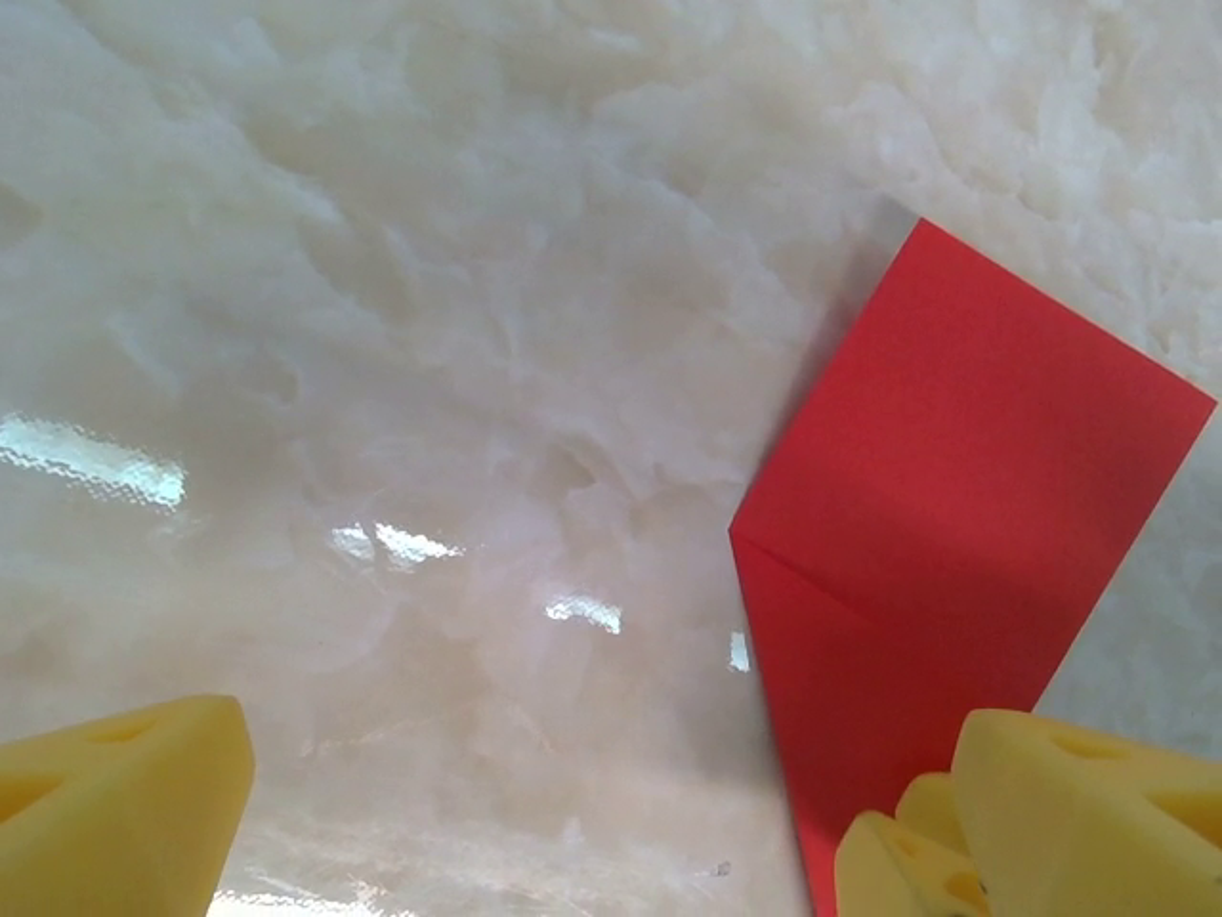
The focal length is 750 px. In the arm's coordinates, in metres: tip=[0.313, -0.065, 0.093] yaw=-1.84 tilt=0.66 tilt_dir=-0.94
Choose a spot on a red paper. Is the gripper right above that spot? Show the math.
Red paper: pixel (940, 520)
Where the gripper would land: (444, 632)
Gap right in the image ≈ 0.145 m
Gap up in the image ≈ 0.023 m
Image right, in the arm's axes = (cos(yaw), sin(yaw)) = (cos(-1.84), sin(-1.84)) = (-0.266, -0.964)
Image up, in the arm's axes = (-sin(yaw), cos(yaw)) = (0.964, -0.266)
Move = gap right × image right + gap up × image up = 0.145 × (-0.266, -0.964) + 0.023 × (0.964, -0.266) = (-0.016, -0.146) m
Goal = tip + move = (0.313, -0.065) + (-0.016, -0.146) = (0.297, -0.211) m
Distance to move = √((-0.016)² + (-0.146)²) = 0.147 m
Lined up (within 0.02 m)? 0.147 ≥ 0.02, so no
